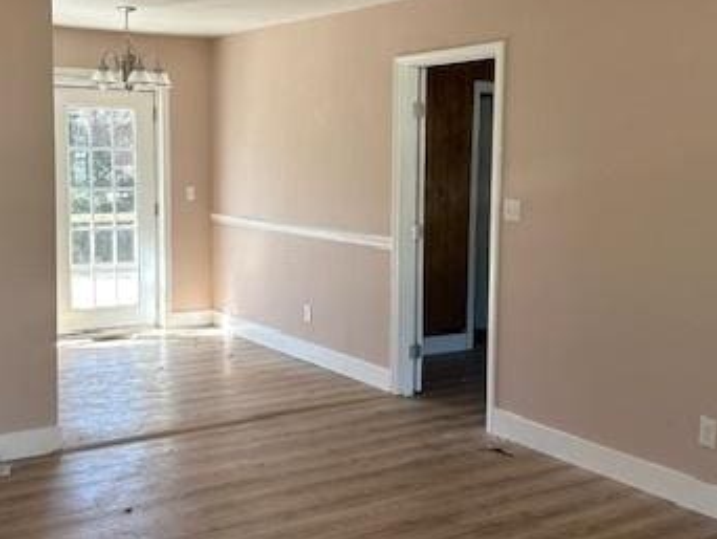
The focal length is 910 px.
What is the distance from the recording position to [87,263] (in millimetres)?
7336

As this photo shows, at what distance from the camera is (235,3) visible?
557cm

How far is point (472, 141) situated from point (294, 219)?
4.94 feet

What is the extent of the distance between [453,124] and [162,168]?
2457mm

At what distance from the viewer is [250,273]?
731 centimetres

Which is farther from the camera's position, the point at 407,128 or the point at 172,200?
the point at 172,200

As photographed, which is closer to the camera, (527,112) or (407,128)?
(527,112)

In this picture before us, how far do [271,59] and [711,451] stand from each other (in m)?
4.26

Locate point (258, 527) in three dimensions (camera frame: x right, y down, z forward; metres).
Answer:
(-0.40, 1.02, 3.64)

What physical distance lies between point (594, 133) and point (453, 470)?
5.63 feet

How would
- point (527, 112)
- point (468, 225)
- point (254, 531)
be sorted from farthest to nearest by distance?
1. point (468, 225)
2. point (527, 112)
3. point (254, 531)

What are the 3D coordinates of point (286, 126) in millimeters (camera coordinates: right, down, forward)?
(-531, -1044, 6651)

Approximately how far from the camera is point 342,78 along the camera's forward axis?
601cm

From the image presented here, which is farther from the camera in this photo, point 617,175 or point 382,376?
point 382,376

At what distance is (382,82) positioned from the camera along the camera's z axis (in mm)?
5648

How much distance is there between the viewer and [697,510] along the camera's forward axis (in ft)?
12.8

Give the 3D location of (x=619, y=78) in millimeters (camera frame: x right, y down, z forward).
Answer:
(1174, -861, 4139)

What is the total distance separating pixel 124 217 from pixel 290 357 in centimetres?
195

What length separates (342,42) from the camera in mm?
5985

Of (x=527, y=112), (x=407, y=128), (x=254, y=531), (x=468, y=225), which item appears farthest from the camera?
(x=468, y=225)

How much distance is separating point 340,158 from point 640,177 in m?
2.47

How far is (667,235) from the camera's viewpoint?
13.1 feet

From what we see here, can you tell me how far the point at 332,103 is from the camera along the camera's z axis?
6132 millimetres
